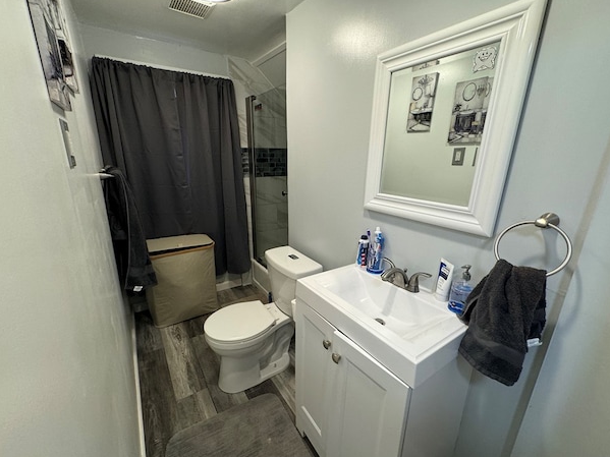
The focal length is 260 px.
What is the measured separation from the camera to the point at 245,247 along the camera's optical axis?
9.11ft

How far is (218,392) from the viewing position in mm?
1651

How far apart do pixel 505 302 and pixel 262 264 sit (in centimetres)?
227

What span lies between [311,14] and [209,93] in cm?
119

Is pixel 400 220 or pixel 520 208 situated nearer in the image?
pixel 520 208

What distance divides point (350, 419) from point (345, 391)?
0.11 meters

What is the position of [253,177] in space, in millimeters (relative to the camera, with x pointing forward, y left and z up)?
(2702, 531, 519)

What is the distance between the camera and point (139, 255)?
168 cm

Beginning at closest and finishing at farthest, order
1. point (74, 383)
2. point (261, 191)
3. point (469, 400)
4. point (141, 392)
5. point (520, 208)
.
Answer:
point (74, 383) → point (520, 208) → point (469, 400) → point (141, 392) → point (261, 191)

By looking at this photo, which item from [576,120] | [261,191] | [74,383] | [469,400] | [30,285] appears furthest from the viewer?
[261,191]

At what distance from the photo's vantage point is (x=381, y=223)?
130 cm

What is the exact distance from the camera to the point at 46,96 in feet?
2.06

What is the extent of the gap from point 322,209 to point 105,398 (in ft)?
4.27

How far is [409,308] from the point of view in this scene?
1.12m

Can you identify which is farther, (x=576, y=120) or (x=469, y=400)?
(x=469, y=400)

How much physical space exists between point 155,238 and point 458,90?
93.7 inches

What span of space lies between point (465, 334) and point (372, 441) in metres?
0.50

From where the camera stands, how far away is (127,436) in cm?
101

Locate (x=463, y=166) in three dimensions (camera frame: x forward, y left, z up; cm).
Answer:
(96, -58, 23)

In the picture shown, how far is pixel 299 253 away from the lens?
6.09 feet

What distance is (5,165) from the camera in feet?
1.16

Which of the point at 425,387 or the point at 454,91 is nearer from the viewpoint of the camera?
the point at 425,387

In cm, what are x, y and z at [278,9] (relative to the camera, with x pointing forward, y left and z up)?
(164, 16, 135)
